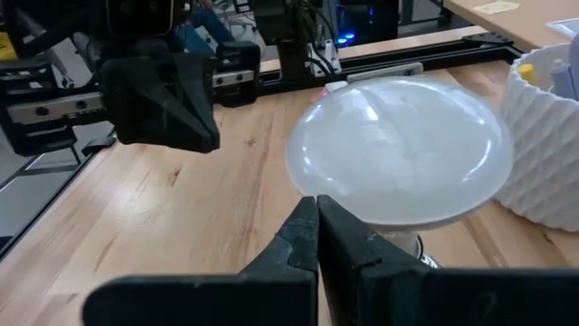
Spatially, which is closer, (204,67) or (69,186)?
(204,67)

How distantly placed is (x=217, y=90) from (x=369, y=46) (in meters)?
0.496

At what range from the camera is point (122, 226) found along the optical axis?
0.356 meters

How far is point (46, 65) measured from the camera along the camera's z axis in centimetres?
16.9

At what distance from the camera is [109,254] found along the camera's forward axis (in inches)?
12.82

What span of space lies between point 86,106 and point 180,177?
23.4cm

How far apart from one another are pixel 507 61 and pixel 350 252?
59.0 cm

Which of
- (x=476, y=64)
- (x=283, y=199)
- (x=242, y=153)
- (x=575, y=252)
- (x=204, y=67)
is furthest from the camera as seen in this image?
(x=476, y=64)

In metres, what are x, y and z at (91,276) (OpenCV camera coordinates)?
(-0.207, 0.122, 0.306)

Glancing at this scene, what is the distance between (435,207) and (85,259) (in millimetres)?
372

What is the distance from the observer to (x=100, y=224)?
0.367m

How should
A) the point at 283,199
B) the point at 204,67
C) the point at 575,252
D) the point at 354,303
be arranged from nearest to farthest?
the point at 354,303, the point at 204,67, the point at 575,252, the point at 283,199

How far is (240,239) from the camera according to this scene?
0.309 meters

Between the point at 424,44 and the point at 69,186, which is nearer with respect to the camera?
the point at 69,186

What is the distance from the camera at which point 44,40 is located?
20.9 centimetres

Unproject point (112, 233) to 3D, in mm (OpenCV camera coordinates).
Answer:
(-213, 87, 351)

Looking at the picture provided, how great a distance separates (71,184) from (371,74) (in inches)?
20.07

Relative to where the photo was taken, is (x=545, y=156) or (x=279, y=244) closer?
(x=279, y=244)

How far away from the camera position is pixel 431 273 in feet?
0.117

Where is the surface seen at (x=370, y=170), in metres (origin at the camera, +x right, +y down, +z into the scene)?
(0.031, 0.004, 0.111)

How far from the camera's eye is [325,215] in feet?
0.282

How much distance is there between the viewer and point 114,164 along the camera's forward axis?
0.472m

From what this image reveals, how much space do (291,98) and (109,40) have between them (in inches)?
14.34
